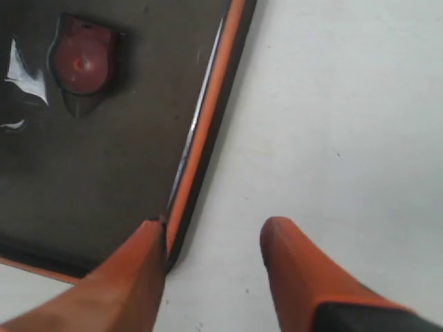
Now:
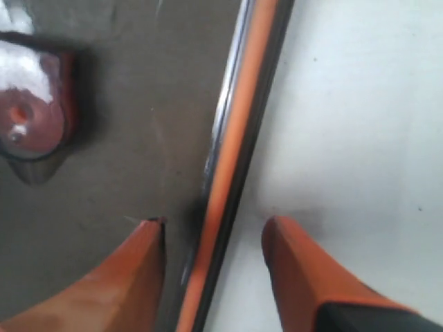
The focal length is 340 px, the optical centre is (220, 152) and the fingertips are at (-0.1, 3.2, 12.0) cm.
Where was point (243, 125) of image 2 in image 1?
[220, 82]
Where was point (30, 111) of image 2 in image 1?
[86, 63]
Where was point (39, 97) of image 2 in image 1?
[94, 54]
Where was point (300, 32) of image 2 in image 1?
[261, 26]
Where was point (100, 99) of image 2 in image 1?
[132, 61]
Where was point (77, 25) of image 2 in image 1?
[123, 14]
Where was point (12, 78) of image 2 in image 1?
[79, 41]
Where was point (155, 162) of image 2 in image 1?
[162, 109]
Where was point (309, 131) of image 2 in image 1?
[265, 93]
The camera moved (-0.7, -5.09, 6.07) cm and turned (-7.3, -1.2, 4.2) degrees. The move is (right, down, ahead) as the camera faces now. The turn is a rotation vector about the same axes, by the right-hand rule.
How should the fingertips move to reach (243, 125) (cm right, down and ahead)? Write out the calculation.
In image 1: (220, 82)
Lens distortion: small
Without the rotation = (220, 82) rotated by (7.3, 1.2, -4.2) degrees = (220, 35)
Shift in y = 35 - 125 = -90 px
Pixels from centre = 35 - 152 = -117 px
Depth = (focal length × move down - pixels from centre × move ahead) / shift = (340 × (-5.09) - (-117) × 6.07) / (-90) = (-1730.6 - (-710.19)) / (-90) = -1020.41 / (-90) = 11.3 cm
Right of the camera = (x - centre x) × depth / focal length = (243 - 220) × 11.3 / 340 = 0.8 cm
Down from the camera = (y - centre y) × depth / focal length = (125 - 152) × 11.3 / 340 = -0.9 cm
From the fingertips = (right, down, depth) - fingertips = (0.8, -0.9, 11.3) - (-0.1, 3.2, 12.0) = (0.9, -4.1, -0.7) cm
Would the fingertips close on that exact spot? no
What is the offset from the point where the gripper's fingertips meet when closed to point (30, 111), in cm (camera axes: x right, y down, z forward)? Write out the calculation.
In image 1: (86, 63)
Lens distortion: small
Without the rotation = (86, 63) rotated by (7.3, 1.2, -4.2) degrees = (81, 26)
Shift in y = 26 - 111 = -85 px
Pixels from centre = 26 - 152 = -126 px
Depth = (focal length × move down - pixels from centre × move ahead) / shift = (340 × (-5.09) - (-126) × 6.07) / (-85) = (-1730.6 - (-764.82)) / (-85) = -965.78 / (-85) = 11.4 cm
Right of the camera = (x - centre x) × depth / focal length = (30 - 220) × 11.4 / 340 = -6.4 cm
Down from the camera = (y - centre y) × depth / focal length = (111 - 152) × 11.4 / 340 = -1.4 cm
From the fingertips = (right, down, depth) - fingertips = (-6.4, -1.4, 11.4) - (-0.1, 3.2, 12.0) = (-6.3, -4.6, -0.6) cm
Would the fingertips close on that exact spot? no
